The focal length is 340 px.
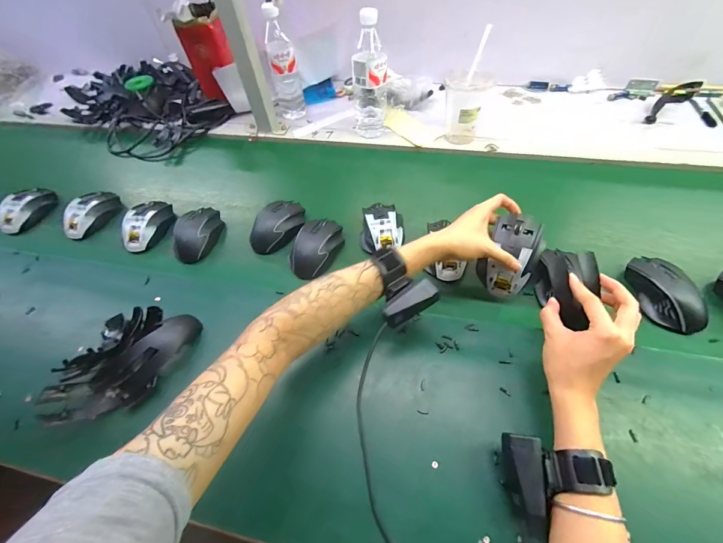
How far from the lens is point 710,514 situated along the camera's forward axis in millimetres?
344

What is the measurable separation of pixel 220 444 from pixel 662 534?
1.423 ft

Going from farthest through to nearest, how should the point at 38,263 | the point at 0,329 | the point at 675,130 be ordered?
the point at 675,130 > the point at 38,263 > the point at 0,329

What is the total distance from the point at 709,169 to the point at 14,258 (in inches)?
50.92

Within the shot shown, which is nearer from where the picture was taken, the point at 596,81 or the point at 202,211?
the point at 202,211

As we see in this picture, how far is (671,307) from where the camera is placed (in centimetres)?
45.8

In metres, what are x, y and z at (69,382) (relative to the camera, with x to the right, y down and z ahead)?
(-0.369, 0.140, 0.432)

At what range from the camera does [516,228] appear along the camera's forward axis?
0.455m

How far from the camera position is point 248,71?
696 millimetres

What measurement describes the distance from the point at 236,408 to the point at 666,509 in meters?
0.439

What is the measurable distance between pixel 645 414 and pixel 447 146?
1.847 feet

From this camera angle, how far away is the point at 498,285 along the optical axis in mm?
488

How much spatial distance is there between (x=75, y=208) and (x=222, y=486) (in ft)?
1.897

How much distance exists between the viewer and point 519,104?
81.4cm

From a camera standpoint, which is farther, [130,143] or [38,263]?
[130,143]

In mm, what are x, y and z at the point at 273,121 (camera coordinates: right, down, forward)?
(-202, -345, 786)

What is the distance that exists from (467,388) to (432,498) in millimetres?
127

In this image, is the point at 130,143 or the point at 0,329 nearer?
the point at 0,329

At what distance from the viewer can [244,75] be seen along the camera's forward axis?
2.314 feet

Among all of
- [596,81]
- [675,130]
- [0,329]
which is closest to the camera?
[0,329]

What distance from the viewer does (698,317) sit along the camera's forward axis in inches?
17.38

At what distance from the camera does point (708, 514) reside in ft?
1.126

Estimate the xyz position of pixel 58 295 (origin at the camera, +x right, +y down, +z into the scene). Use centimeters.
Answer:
(-50.4, 3.9, 57.0)
